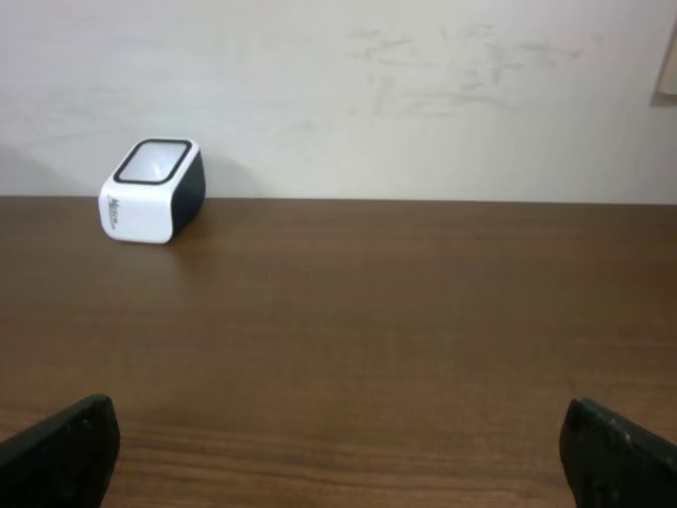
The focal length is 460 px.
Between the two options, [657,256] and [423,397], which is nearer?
[423,397]

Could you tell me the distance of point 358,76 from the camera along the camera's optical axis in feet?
1.797

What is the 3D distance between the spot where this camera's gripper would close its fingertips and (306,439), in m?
0.212

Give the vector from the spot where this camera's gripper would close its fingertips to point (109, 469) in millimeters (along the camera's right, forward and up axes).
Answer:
(-46, -2, -9)

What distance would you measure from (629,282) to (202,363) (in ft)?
1.315

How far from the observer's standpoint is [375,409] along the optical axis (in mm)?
309

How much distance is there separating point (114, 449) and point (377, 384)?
9.90 inches

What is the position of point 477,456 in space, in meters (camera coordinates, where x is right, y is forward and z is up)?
(0.084, 0.276, -0.123)

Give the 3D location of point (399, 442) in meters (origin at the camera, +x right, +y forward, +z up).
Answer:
(0.038, 0.286, -0.118)

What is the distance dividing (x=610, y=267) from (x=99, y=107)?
0.635 meters

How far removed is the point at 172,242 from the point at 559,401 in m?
0.421

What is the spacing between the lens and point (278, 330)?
1.264ft

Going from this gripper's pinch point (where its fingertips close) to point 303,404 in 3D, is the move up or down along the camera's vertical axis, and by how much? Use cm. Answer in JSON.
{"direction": "down", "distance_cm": 6.9}

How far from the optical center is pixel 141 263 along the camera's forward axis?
48.7 centimetres

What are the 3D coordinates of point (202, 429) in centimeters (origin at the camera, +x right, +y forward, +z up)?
(-8.9, 29.6, -11.4)

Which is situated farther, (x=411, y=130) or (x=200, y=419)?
(x=411, y=130)

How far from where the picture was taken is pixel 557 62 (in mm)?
524

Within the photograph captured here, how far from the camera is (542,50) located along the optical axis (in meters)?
0.518

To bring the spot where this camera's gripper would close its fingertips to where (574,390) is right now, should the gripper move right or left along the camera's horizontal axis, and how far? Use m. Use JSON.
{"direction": "right", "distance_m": 0.167}

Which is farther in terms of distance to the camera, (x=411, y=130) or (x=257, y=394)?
(x=411, y=130)

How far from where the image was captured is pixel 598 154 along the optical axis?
572 millimetres

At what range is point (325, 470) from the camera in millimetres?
270

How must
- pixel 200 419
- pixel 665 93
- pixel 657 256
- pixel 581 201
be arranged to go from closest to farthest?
1. pixel 200 419
2. pixel 657 256
3. pixel 665 93
4. pixel 581 201

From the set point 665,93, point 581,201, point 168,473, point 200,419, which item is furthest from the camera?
point 581,201

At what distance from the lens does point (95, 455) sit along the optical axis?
0.284 feet

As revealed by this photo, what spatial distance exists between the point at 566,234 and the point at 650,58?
0.220 meters

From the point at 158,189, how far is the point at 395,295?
281mm
